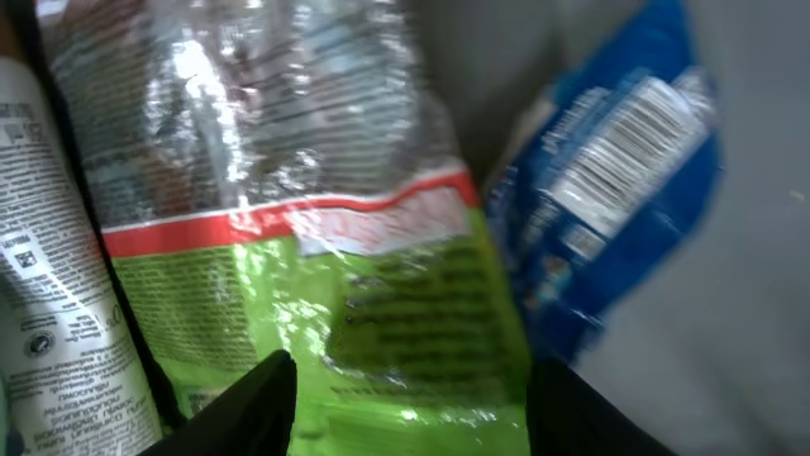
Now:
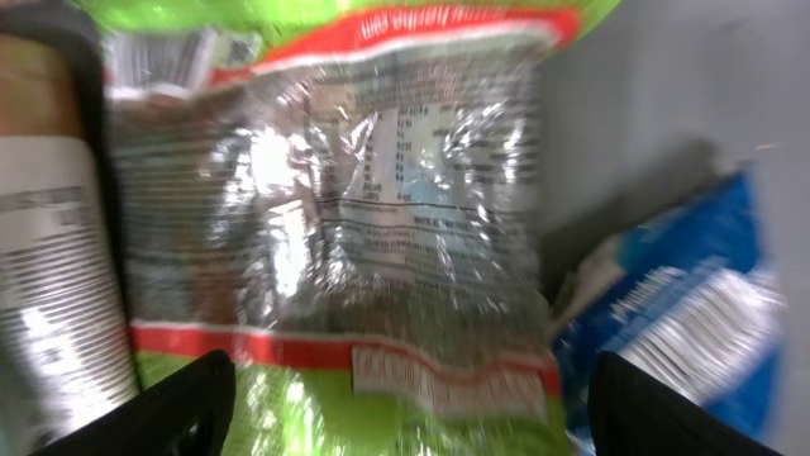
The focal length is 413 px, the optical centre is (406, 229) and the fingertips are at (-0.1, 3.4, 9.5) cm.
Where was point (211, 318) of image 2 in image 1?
[166, 210]
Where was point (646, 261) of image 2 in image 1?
[574, 91]
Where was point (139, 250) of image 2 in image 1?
[90, 156]
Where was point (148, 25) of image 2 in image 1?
out of view
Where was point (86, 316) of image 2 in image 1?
[48, 224]
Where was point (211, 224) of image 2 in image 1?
[143, 109]
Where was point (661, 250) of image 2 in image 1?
[588, 77]
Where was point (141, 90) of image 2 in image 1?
[61, 1]
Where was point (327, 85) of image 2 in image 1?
out of view
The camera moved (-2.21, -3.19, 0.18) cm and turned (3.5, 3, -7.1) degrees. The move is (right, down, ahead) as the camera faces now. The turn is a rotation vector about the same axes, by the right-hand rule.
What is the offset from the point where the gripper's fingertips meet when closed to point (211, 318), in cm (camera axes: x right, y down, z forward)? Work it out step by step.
Match in image 1: (166, 210)
Lens distortion: small
Without the rotation = (166, 210) rotated by (-3.5, -3, 7.1) degrees = (140, 203)
Parallax in y = 203 - 318 = -115 px
Pixels from centre = 203 - 229 = -26 px
Depth = (focal length * move down - pixels from centre * move ahead) / parallax = (413 * (-3.19) - (-26) * 0.18) / (-115) = (-1317.47 - (-4.68)) / (-115) = -1312.79 / (-115) = 11.4 cm
Right of the camera = (x - centre x) * depth / focal length = (211 - 406) * 11.4 / 413 = -5.4 cm
Down from the camera = (y - centre y) * depth / focal length = (318 - 229) * 11.4 / 413 = 2.5 cm
Offset = (right, down, depth) - fingertips = (-5.4, 2.5, 11.4) - (-0.1, 3.4, 9.5) = (-5.3, -0.9, 1.9) cm
Between the fingers? no
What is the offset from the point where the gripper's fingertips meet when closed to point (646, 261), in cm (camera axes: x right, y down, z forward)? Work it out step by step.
Match in image 1: (574, 91)
Lens distortion: small
Without the rotation = (574, 91) rotated by (-3.5, -3, 7.1) degrees = (560, 140)
Parallax in y = 140 - 261 = -121 px
Pixels from centre = 140 - 229 = -89 px
Depth = (focal length * move down - pixels from centre * move ahead) / parallax = (413 * (-3.19) - (-89) * 0.18) / (-121) = (-1317.47 - (-16.02)) / (-121) = -1301.45 / (-121) = 10.8 cm
Right of the camera = (x - centre x) * depth / focal length = (646 - 406) * 10.8 / 413 = 6.3 cm
Down from the camera = (y - centre y) * depth / focal length = (261 - 229) * 10.8 / 413 = 0.8 cm
Offset = (right, down, depth) - fingertips = (6.3, 0.8, 10.8) - (-0.1, 3.4, 9.5) = (6.4, -2.6, 1.3) cm
Between the fingers? no
